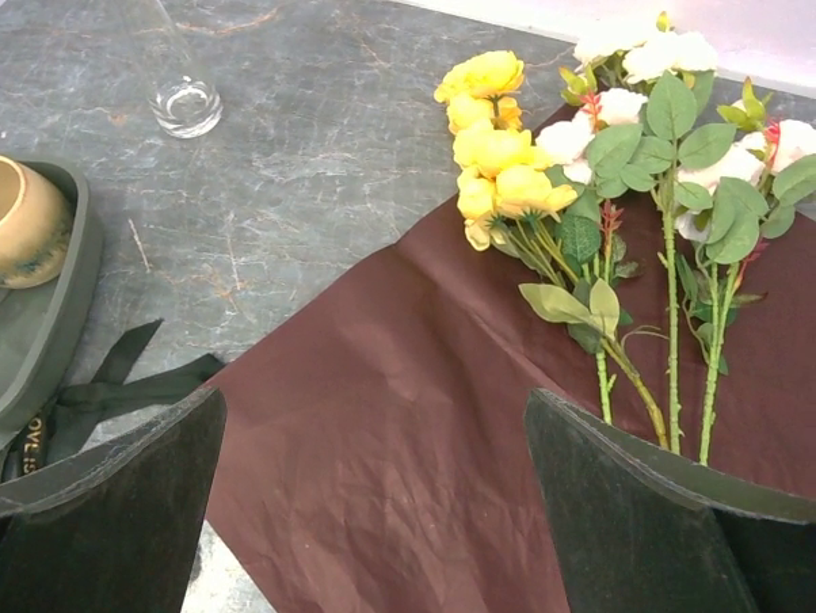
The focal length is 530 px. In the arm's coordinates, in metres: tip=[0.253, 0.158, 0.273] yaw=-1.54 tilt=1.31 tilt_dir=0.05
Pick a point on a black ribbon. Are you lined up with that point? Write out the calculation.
Black ribbon: at (54, 434)
Going straight down, the gripper lands at: (406, 509)
Offset right in the image ≈ -0.280 m
Offset up in the image ≈ 0.062 m
Image right, in the arm's axes = (cos(yaw), sin(yaw)) = (cos(-1.54), sin(-1.54)) = (0.031, -1.000)
Image up, in the arm's axes = (-sin(yaw), cos(yaw)) = (1.000, 0.031)
Move = offset right × image right + offset up × image up = -0.280 × (0.031, -1.000) + 0.062 × (1.000, 0.031) = (0.053, 0.282) m
Goal = tip + move = (0.253, 0.158) + (0.053, 0.282) = (0.306, 0.440) m
Distance to move = √(0.053² + 0.282²) = 0.287 m
Lined up (within 0.02 m)? 0.287 ≥ 0.02, so no
